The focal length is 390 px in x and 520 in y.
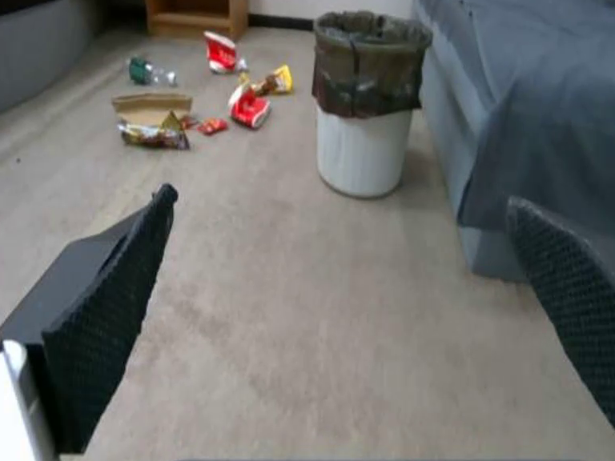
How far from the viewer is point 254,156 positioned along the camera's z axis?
98.8 cm

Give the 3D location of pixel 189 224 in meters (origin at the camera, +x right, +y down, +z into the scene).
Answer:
(-0.232, -0.009, 0.774)

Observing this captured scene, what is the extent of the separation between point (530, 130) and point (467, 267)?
0.798ft

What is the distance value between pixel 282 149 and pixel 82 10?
107.4cm

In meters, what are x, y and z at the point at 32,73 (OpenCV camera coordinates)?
(-0.836, -0.359, 1.181)

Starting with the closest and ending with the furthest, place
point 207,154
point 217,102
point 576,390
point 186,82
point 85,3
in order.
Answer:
point 576,390 → point 207,154 → point 217,102 → point 186,82 → point 85,3

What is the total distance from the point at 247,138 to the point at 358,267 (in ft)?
1.623

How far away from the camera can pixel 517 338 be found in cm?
60.5

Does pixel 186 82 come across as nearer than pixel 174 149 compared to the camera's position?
No

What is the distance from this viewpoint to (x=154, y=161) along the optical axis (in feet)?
3.101

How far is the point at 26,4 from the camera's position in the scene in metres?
1.152

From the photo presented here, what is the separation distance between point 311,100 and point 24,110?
845mm

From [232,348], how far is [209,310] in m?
0.077

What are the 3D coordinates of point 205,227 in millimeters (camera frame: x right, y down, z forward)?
(-199, -4, 769)

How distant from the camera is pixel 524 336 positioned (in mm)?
606

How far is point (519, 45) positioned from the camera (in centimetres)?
61.4

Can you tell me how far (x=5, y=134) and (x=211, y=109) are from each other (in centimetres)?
52.7

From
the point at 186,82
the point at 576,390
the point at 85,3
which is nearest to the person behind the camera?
the point at 576,390

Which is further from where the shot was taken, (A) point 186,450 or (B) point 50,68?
(B) point 50,68

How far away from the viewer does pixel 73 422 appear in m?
0.077

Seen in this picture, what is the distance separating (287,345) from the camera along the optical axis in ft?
1.888

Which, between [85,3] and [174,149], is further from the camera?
[85,3]

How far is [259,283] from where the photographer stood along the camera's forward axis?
66.6cm
